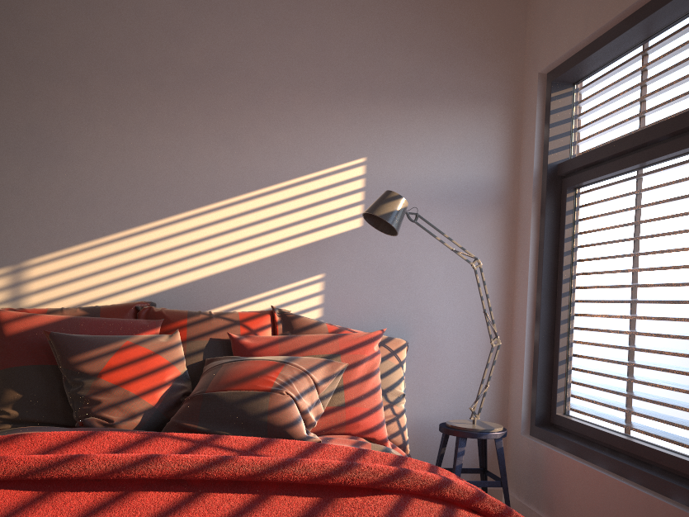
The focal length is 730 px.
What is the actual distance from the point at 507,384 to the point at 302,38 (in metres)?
2.20

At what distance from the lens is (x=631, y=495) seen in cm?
280

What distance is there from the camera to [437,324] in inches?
159

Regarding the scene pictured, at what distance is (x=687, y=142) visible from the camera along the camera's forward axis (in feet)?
9.35

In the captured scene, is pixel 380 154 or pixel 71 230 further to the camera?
pixel 380 154

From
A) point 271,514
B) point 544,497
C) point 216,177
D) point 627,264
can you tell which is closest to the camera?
point 271,514

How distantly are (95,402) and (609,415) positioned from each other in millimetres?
2261

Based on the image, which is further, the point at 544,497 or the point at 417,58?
the point at 417,58

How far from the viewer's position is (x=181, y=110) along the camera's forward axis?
3.87 metres

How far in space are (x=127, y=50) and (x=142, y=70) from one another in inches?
4.9

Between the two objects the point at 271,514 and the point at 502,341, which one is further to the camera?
the point at 502,341

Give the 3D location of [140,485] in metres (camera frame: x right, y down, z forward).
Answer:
(-0.54, 0.60, 1.89)

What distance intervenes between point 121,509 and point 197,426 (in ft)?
3.32

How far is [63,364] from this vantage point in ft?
9.69

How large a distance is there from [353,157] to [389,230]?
2.11ft

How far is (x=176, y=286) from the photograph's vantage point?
12.5 feet

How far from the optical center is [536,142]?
3971 mm

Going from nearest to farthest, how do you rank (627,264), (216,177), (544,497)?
(627,264)
(544,497)
(216,177)

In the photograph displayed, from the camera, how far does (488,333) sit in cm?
366

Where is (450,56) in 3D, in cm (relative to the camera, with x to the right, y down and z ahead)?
(59, -111, 412)

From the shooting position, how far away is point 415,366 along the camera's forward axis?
400 cm

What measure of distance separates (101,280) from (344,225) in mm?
1309

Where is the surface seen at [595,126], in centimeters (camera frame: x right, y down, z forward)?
(124, -65, 368)
